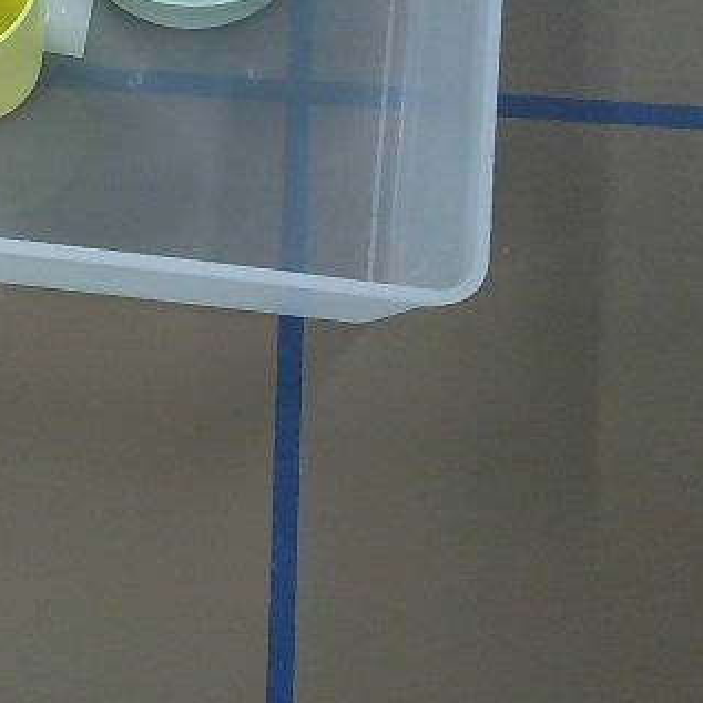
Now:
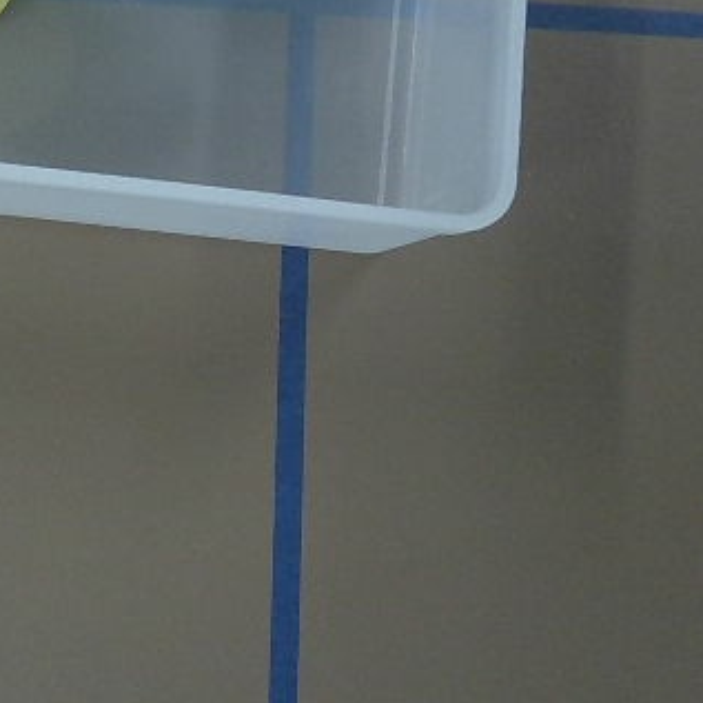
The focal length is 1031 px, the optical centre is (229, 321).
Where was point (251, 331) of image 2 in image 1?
[250, 393]
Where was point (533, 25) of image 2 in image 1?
[505, 115]
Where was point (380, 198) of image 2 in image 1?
[369, 273]
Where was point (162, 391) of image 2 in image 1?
[167, 449]
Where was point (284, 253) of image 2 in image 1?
[282, 322]
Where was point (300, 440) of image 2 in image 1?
[295, 495]
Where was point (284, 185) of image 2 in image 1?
[281, 259]
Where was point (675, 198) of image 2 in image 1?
[642, 273]
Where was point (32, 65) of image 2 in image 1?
[50, 148]
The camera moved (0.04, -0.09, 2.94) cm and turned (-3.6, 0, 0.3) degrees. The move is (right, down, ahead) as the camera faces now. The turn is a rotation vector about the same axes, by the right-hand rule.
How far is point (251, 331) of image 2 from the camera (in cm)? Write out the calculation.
Same point in image 1: (250, 393)
Lens distortion: small
With the camera's turn undone = (250, 393) rotated by (3.6, 0, -0.3) degrees = (250, 328)
Parallax in y = 328 - 331 = -3 px, too small to triangulate
Estimated depth ~ 36.4 cm
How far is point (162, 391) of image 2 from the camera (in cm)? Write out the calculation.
Same point in image 1: (167, 449)
Lens distortion: small
With the camera's turn undone = (167, 449) rotated by (3.6, 0, -0.3) degrees = (168, 384)
Parallax in y = 384 - 391 = -7 px, too small to triangulate
Estimated depth ~ 36.0 cm
